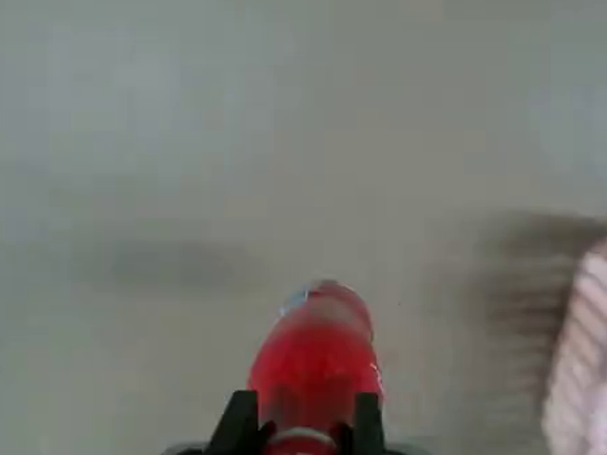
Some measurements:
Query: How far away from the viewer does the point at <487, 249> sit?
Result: 53cm.
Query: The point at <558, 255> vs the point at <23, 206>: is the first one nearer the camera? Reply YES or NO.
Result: YES.
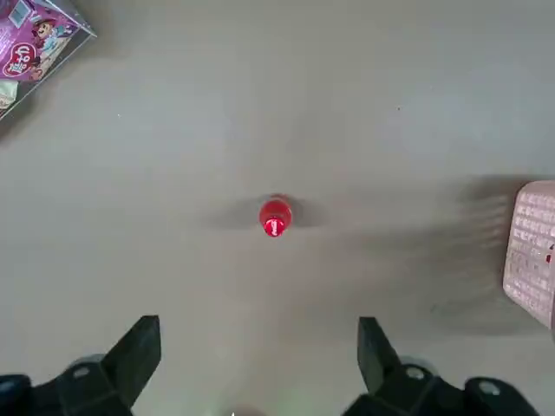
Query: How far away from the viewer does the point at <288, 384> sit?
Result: 70cm.
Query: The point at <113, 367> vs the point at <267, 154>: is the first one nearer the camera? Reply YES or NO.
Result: YES.
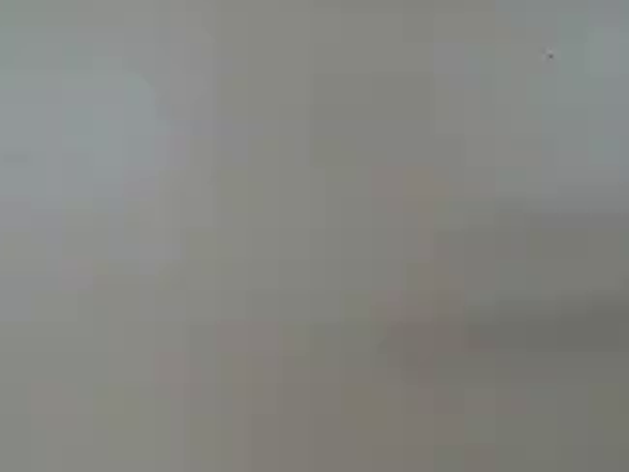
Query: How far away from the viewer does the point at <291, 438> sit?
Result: 61cm.
